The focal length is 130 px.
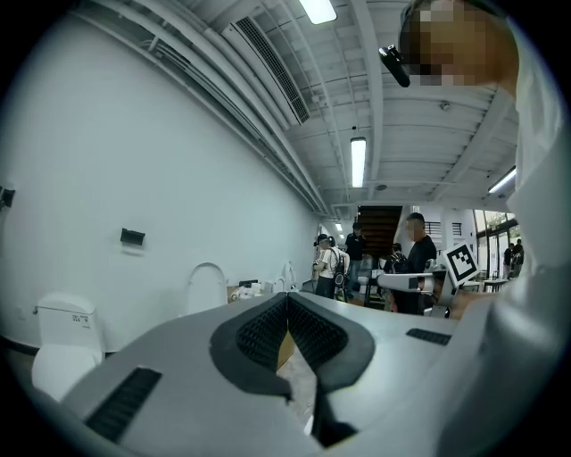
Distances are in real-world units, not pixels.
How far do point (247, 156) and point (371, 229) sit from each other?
3892 mm

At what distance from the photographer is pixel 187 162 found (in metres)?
1.001

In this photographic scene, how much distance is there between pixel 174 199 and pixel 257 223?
1.108 meters

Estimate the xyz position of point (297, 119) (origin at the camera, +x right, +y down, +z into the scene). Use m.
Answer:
(0.145, -1.224, 1.263)

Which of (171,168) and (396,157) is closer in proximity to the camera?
(171,168)

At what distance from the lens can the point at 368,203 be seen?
3036mm

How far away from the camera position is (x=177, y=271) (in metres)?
0.965

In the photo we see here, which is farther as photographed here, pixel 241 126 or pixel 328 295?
pixel 328 295

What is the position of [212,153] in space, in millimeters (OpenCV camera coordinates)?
(-754, -795, 1215)

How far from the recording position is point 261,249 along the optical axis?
78.00 inches

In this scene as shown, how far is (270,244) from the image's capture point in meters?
2.178

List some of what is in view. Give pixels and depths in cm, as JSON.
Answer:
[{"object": "raised lid", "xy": [207, 286], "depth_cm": 97.0}]

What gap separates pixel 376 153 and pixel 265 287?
2.507m

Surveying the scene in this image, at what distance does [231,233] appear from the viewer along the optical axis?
1492 mm

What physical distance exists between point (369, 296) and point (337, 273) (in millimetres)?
1740

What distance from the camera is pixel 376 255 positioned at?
3.795 metres

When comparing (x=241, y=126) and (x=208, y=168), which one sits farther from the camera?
(x=241, y=126)

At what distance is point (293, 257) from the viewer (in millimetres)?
2925
